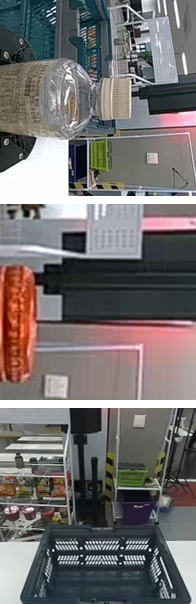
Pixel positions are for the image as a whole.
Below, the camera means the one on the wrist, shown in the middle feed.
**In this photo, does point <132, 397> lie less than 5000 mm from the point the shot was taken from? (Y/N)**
Y

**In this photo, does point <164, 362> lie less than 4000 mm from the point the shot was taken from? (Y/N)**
Y

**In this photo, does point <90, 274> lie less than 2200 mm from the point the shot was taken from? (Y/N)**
Y

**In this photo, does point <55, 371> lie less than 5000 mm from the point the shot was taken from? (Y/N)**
Y

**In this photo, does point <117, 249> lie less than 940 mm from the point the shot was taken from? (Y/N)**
N

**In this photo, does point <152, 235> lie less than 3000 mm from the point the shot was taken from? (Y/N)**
Y

